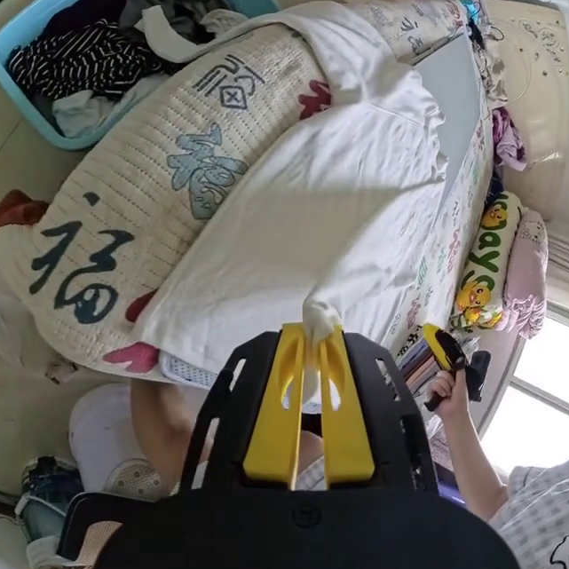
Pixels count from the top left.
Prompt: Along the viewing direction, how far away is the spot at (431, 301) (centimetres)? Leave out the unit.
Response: 88.4

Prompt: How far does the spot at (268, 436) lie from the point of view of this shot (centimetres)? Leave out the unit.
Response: 6.5

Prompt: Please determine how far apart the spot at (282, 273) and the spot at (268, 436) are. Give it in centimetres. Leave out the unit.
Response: 24.6

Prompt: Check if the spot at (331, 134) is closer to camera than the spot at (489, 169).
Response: Yes.

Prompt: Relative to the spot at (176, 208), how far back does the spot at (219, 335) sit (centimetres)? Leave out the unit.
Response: 5.6

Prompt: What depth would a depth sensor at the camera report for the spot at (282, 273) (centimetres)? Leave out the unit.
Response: 30.4

